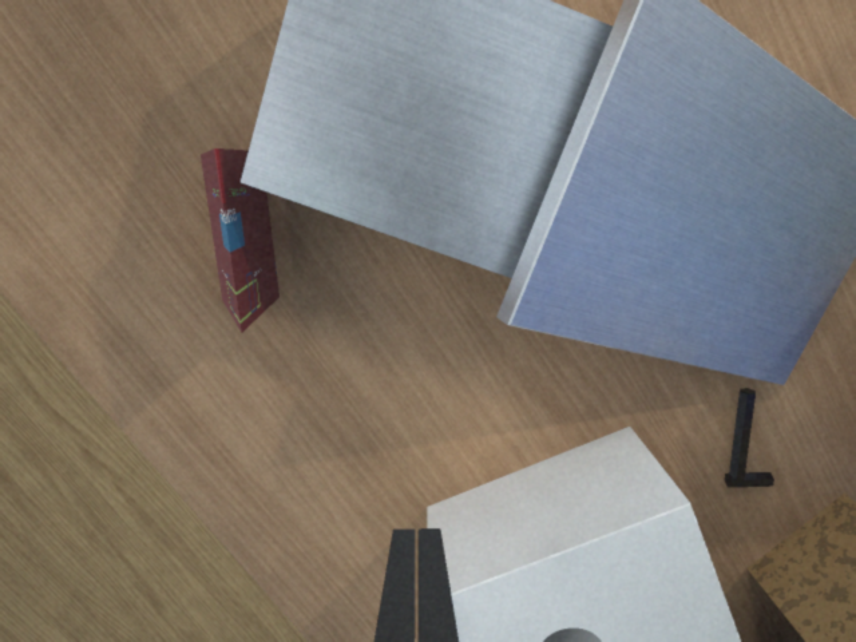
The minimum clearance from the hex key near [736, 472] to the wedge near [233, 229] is 0.179 m.
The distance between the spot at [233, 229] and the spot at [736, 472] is 0.208 m.
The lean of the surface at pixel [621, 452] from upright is 0 degrees.
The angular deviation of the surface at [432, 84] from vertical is 90 degrees.
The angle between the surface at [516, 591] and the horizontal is 0 degrees.
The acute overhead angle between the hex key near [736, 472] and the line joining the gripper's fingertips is 88 degrees.
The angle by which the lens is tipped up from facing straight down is 15 degrees.
